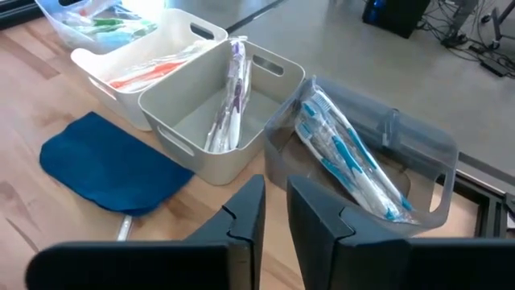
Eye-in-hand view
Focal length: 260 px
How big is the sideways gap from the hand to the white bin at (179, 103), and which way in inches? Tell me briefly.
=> Something like 4.7 inches left.
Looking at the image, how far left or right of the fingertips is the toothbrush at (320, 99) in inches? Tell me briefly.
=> For the toothbrush at (320, 99): 2.9 inches right.
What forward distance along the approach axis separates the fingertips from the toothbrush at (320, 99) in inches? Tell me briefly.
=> Something like 9.7 inches.
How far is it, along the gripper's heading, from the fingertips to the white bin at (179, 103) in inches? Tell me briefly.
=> Estimated 10.7 inches.
